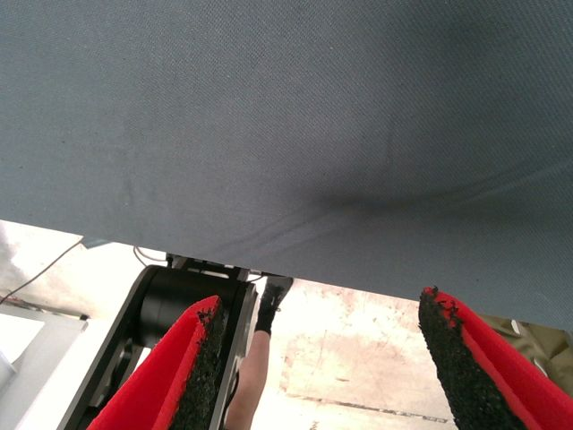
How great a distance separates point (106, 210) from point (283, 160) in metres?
0.11

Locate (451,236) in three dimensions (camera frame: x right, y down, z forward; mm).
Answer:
(81, 13, 174)

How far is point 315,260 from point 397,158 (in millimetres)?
76

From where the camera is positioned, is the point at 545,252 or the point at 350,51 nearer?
the point at 350,51

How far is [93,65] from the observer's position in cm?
14.2

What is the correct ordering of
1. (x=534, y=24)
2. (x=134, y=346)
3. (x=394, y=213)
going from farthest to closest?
(x=134, y=346) → (x=394, y=213) → (x=534, y=24)

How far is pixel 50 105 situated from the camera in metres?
0.16

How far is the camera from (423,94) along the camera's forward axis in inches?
5.24

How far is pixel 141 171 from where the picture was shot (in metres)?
0.17

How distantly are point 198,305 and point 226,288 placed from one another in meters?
0.45

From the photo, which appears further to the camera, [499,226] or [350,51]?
[499,226]

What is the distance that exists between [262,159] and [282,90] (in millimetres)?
34

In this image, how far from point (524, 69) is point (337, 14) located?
0.07m

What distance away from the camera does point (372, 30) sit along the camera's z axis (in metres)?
0.12

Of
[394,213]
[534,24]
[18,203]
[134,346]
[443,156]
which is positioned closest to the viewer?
[534,24]

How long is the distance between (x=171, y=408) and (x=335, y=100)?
4.66 inches

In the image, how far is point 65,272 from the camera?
1668 mm

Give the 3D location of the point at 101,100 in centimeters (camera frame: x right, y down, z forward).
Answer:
(-8.4, -4.9, 15.1)

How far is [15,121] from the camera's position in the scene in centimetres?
16.3

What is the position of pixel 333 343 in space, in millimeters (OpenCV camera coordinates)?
(218, 690, 1789)

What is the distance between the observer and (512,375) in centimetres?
6.3

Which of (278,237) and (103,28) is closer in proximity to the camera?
(103,28)

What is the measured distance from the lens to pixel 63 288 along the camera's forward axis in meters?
1.74
